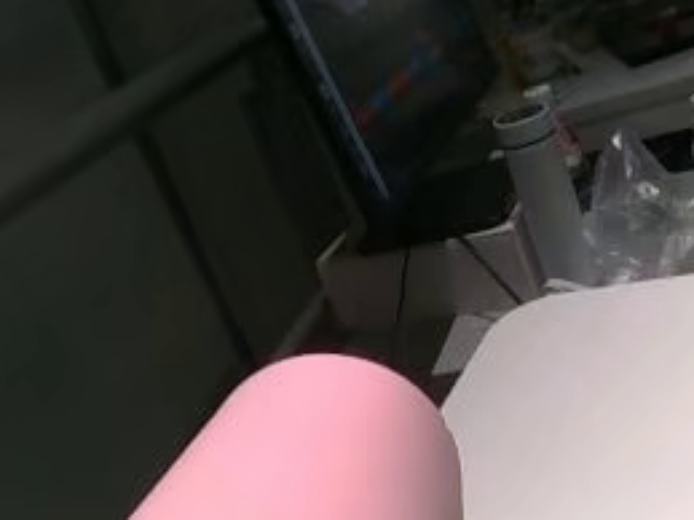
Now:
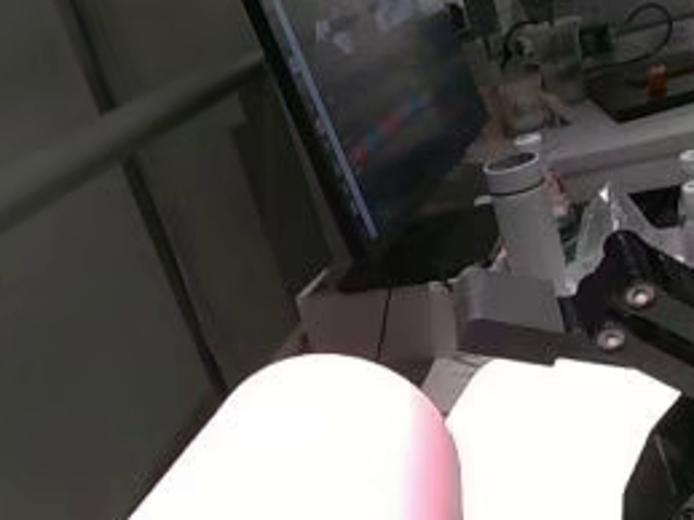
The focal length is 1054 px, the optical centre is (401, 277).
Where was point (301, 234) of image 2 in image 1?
[320, 196]
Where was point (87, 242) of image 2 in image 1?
[106, 219]
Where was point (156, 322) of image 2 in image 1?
[180, 294]
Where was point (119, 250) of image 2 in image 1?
[138, 225]
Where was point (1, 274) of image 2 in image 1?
[22, 256]
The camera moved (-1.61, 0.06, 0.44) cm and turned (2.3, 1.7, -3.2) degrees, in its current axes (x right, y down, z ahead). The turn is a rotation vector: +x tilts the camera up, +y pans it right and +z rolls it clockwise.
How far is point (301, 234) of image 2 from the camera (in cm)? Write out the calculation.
Match in image 1: (320, 196)
Lens distortion: small
With the camera's turn undone = (320, 196) rotated by (-2.3, -1.7, 3.2) degrees = (292, 233)
Shift in x = 292 - 301 = -9 px, too small to triangulate
Depth by eye: about 145.2 cm
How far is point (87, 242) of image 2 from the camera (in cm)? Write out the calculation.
Match in image 1: (106, 219)
Lens distortion: small
With the camera's turn undone = (106, 219) rotated by (-2.3, -1.7, 3.2) degrees = (75, 244)
Shift in x = 75 - 87 = -12 px
Pixels from centre = 75 - 401 = -326 px
Depth = (focal length * move right - pixels from centre * move ahead) / shift = (1054 * (-1.61) - (-326) * 0.44) / (-12) = (-1696.94 - (-143.44)) / (-12) = -1553.5 / (-12) = 129.5 cm
